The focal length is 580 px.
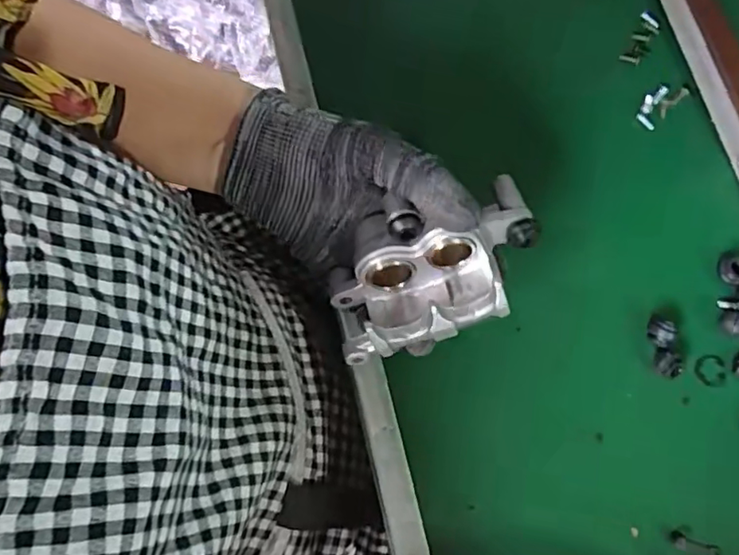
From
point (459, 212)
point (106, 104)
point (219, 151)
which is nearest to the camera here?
point (106, 104)

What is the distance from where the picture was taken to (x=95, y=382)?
21.2 centimetres

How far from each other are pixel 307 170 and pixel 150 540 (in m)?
0.163

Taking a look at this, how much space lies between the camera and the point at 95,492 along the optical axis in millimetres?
207

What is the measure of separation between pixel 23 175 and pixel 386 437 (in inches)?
8.66

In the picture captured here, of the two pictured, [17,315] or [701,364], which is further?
[701,364]

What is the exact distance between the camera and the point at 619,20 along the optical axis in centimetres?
39.1

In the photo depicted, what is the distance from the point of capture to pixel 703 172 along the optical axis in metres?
0.359

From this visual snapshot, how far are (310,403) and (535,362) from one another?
0.145m

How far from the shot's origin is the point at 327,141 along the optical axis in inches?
10.68

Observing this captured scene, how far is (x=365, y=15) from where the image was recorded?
0.415 meters

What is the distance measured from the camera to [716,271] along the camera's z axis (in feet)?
1.114

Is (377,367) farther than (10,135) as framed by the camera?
Yes

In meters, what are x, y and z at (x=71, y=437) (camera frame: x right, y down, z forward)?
(-0.096, 0.052, 0.203)

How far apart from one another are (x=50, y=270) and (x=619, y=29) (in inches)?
14.76

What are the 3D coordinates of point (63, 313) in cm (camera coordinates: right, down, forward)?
(-9.8, 1.2, 20.2)

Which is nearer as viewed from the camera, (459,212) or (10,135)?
(10,135)

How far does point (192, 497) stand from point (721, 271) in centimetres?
31.4

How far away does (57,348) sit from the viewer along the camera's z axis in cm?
20.2

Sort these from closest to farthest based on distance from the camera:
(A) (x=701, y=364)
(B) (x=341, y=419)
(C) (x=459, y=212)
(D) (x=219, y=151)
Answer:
(C) (x=459, y=212), (D) (x=219, y=151), (A) (x=701, y=364), (B) (x=341, y=419)

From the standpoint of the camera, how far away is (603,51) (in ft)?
1.272

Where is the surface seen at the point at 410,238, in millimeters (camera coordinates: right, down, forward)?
(20, -19, 281)

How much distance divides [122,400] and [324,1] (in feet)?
1.020
